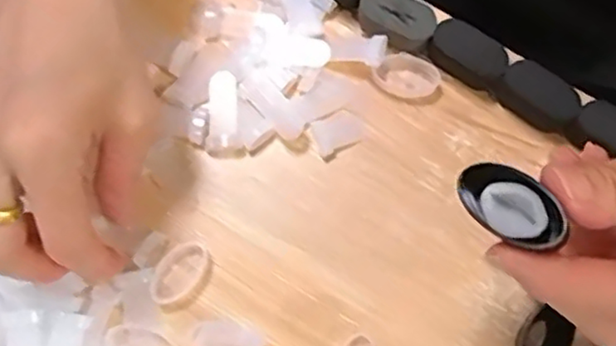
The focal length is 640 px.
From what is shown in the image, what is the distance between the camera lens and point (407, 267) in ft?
0.979

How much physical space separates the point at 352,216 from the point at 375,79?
0.227 ft

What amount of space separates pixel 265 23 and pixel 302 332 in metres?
0.153

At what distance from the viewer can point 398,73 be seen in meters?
0.319

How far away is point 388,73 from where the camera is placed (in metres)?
0.320

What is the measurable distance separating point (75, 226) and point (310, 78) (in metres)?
0.133

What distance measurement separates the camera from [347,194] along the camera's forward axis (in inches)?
12.21

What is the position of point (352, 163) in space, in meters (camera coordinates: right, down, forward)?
(0.022, -0.004, 0.312)

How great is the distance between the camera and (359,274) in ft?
0.985

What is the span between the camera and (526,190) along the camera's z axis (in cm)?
19.1

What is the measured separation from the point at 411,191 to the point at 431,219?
0.017 meters

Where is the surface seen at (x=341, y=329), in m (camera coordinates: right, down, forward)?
(0.015, 0.072, 0.289)

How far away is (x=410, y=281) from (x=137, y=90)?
0.488 feet

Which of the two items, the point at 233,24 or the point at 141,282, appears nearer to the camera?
the point at 141,282

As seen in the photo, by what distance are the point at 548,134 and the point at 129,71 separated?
0.639ft

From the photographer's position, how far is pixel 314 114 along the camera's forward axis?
0.313 m

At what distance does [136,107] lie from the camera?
10.12 inches

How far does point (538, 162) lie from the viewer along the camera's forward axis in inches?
12.02

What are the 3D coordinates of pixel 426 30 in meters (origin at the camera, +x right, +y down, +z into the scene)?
(0.056, -0.068, 0.305)
